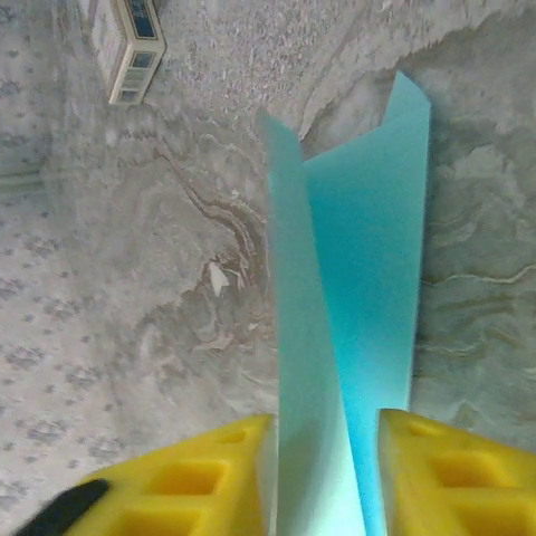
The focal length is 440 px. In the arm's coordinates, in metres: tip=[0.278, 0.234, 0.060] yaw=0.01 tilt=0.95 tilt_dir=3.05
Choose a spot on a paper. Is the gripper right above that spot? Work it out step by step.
Paper: pixel (350, 290)
Going straight down, the gripper lands at: (328, 433)
Gap right in the picture ~ -0.033 m (measured parallel to the ground, though from here the point appears right of the landing spot)
Gap up in the picture ~ 0.013 m
Picture right, in the arm's axes = (cos(yaw), sin(yaw)) = (cos(0.01), sin(0.01)) = (1.000, 0.010)
Picture up, in the arm's axes = (-sin(yaw), cos(yaw)) = (-0.010, 1.000)
Move = gap right * picture right + gap up * picture up = -0.033 * (1.000, 0.010) + 0.013 * (-0.010, 1.000) = (-0.033, 0.013) m
New position = tip + move = (0.278, 0.234) + (-0.033, 0.013) = (0.245, 0.247) m
Length of the move = sqrt((-0.033)**2 + 0.013**2) = 0.035 m
Lined up (within 0.02 m)? 0.035 >= 0.02, so no
